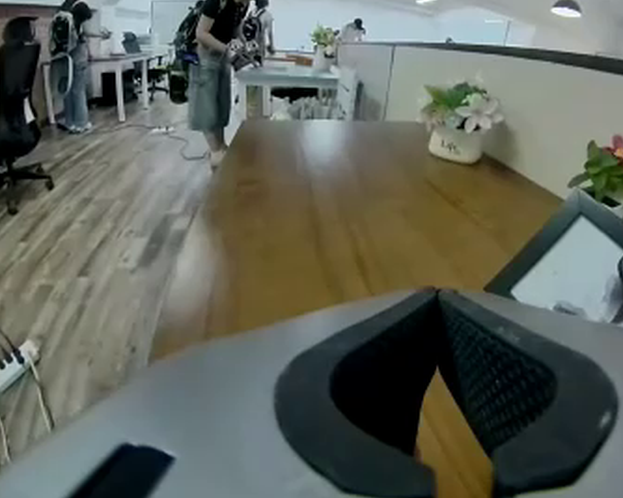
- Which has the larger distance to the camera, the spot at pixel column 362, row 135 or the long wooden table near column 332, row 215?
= spot at pixel column 362, row 135
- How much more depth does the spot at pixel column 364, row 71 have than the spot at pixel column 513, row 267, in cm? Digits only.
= 138.3
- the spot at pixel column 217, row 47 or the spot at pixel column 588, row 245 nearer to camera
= spot at pixel column 588, row 245
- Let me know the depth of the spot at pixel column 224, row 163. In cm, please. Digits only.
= 52.6
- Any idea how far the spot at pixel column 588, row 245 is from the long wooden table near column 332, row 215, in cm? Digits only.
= 30.1
